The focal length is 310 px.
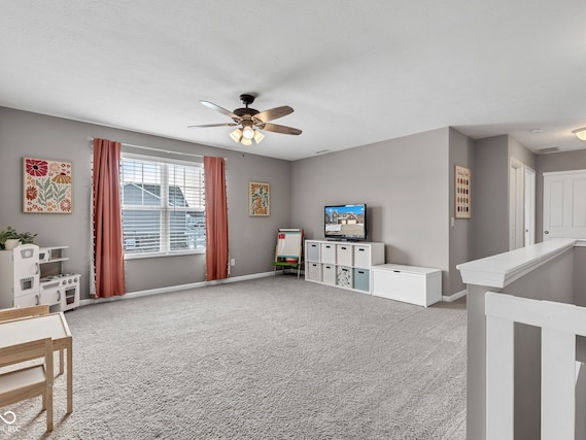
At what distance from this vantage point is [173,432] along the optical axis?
5.51 ft

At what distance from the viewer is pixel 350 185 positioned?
5582 millimetres

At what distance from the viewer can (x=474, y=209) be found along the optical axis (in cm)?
484

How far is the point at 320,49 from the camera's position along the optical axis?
233 centimetres

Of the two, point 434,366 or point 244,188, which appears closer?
point 434,366

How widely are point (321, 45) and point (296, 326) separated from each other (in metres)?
2.64

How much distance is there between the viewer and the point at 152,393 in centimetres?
207

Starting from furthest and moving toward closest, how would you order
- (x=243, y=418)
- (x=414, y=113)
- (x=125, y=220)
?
(x=125, y=220) > (x=414, y=113) > (x=243, y=418)

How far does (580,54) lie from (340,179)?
375 centimetres

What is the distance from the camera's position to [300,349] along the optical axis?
2702mm

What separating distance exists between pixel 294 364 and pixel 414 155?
355 cm

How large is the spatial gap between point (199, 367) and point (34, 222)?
9.91 feet

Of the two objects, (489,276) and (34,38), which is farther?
(34,38)

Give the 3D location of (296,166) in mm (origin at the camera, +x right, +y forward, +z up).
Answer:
(75, 6693, 1160)

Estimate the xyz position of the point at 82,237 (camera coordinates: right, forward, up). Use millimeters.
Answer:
(-2791, 4199, -234)

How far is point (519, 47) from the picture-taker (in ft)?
7.32

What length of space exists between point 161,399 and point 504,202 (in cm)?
492

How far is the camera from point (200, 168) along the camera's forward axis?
5.35 meters

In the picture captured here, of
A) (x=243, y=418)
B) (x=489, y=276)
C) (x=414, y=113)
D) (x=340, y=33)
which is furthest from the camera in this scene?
(x=414, y=113)

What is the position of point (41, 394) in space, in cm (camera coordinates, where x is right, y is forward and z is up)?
(-130, 165, -91)

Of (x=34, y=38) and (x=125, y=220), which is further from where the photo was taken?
(x=125, y=220)

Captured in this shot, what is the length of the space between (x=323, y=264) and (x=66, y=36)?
4.44 meters

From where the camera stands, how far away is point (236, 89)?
9.97ft
